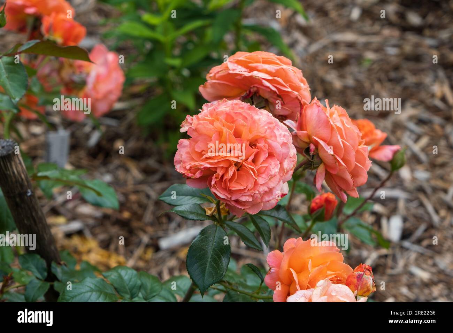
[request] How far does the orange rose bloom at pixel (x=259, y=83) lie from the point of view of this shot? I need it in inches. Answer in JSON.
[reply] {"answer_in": 19}
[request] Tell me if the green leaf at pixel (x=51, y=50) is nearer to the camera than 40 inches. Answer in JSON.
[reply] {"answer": true}
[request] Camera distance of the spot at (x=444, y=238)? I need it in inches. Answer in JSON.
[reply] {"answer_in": 36}
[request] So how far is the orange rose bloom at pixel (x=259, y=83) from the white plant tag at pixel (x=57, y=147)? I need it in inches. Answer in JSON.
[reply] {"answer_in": 19}
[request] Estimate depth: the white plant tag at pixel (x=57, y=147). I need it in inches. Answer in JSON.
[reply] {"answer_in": 36}
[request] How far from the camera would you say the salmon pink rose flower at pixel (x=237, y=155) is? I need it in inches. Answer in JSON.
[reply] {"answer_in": 18}
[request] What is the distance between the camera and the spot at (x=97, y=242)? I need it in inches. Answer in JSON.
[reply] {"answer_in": 36}
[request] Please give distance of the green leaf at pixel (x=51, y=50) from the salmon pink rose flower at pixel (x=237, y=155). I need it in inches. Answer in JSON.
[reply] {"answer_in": 8}
